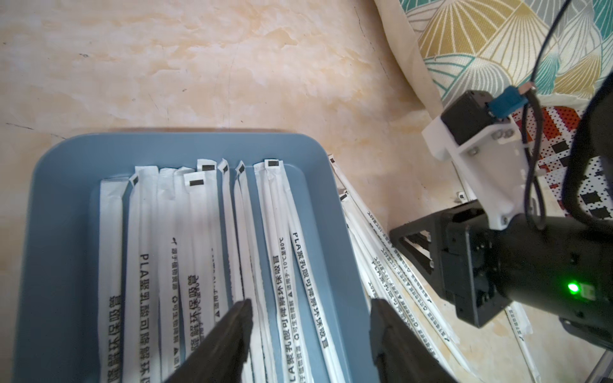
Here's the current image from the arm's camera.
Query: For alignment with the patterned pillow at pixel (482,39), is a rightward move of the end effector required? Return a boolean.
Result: True
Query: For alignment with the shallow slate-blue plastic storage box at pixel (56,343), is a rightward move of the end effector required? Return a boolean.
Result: False
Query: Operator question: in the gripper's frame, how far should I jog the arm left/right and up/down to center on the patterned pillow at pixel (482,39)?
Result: Right: 17.3 cm and up: 11.7 cm
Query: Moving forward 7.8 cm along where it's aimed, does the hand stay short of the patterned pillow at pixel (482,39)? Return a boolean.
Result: True
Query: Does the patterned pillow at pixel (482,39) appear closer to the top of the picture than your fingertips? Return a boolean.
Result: True
